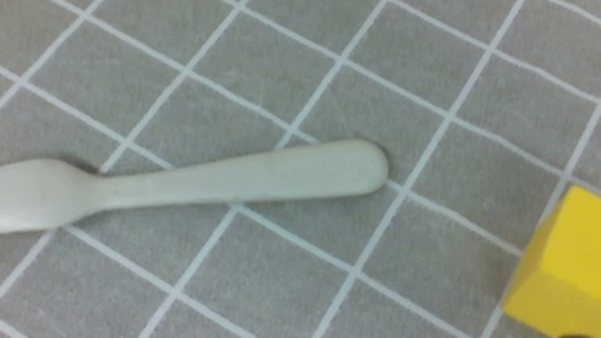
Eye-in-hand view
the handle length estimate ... 10 centimetres
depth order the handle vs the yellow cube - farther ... the handle
